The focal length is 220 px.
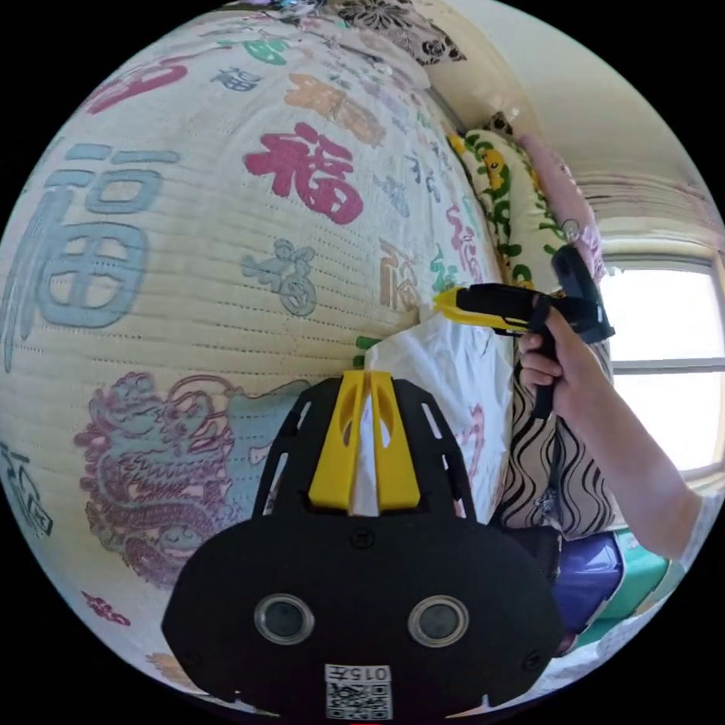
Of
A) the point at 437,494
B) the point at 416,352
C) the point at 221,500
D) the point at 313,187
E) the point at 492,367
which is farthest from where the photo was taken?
the point at 492,367

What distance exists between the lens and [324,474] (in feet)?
0.221

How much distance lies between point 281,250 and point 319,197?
8.1cm

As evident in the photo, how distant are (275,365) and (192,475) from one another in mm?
98

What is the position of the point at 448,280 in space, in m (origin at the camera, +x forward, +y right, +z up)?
(0.354, 0.152, 0.147)

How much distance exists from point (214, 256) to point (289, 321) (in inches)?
2.94

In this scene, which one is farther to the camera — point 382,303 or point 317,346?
point 382,303

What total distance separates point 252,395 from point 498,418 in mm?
681

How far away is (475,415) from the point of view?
42.2 cm

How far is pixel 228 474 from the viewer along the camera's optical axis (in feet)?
0.400

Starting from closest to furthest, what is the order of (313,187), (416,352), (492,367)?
(313,187), (416,352), (492,367)

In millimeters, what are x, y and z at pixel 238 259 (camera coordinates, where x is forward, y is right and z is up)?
(133, -90, 74)

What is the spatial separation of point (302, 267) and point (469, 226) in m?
0.590

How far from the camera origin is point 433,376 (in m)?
0.278

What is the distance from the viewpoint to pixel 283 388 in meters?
0.155

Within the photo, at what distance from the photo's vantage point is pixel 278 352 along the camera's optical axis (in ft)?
0.505

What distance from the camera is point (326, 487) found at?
0.063 m

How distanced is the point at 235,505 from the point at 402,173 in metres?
0.488

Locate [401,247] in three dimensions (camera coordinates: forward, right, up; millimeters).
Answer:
(264, 51, 153)

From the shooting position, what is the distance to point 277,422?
15.1 centimetres

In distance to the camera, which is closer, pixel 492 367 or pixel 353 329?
pixel 353 329

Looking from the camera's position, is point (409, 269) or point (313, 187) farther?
point (409, 269)

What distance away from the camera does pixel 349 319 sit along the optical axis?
20.0 centimetres
